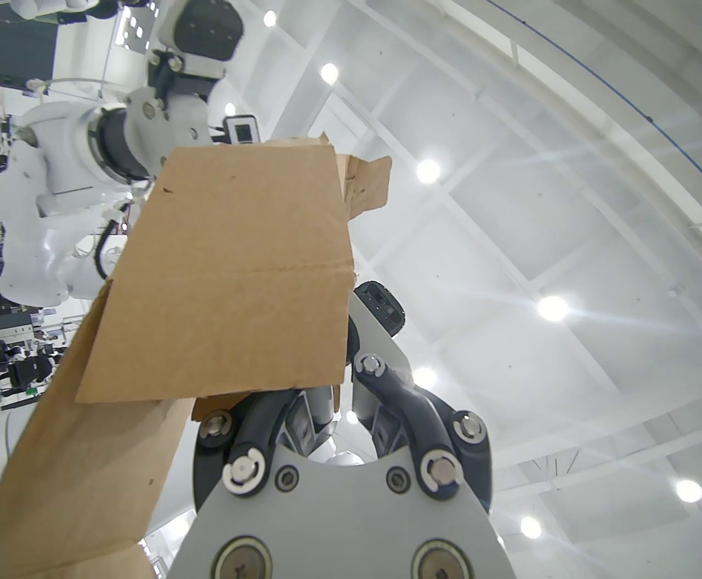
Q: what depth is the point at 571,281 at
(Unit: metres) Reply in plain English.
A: It's roughly 3.80 metres from the lens.
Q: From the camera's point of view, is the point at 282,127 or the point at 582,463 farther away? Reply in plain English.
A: My answer is the point at 282,127.
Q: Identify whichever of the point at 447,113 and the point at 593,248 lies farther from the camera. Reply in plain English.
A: The point at 447,113 is further.
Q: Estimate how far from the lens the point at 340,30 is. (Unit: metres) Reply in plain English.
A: 4.49 metres, roughly.
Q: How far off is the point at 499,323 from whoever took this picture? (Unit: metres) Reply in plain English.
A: The camera is 4.50 metres from the point at 499,323.
